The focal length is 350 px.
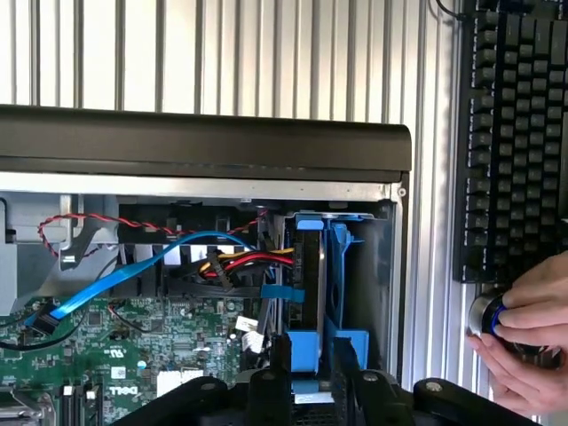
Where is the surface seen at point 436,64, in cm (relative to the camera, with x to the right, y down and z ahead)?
(17.1, -17.1, 38.8)

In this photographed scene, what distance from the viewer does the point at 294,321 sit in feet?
0.734

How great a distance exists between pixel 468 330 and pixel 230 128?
0.367 m

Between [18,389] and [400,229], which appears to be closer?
[400,229]

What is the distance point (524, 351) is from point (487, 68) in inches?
11.79

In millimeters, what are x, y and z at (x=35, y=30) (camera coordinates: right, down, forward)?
(-244, -184, 341)

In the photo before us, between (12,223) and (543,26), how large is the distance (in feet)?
1.727

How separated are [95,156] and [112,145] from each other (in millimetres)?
11

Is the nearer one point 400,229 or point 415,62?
point 400,229

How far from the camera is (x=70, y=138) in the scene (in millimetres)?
188

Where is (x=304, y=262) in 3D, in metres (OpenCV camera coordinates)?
(0.013, 0.028, 0.220)

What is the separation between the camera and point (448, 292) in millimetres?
399

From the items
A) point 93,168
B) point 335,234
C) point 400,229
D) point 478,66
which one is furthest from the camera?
point 478,66

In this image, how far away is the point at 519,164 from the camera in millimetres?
364

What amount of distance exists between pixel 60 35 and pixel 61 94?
58mm

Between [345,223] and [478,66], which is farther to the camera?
[478,66]

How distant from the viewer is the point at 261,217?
0.872 feet

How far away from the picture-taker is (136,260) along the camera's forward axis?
0.264 meters

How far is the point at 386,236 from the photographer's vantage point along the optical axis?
0.232 m

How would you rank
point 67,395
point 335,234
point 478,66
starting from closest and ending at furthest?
1. point 335,234
2. point 67,395
3. point 478,66

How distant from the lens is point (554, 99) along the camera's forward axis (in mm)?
368

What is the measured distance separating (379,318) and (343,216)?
0.074 m

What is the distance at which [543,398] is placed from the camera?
1.154 ft
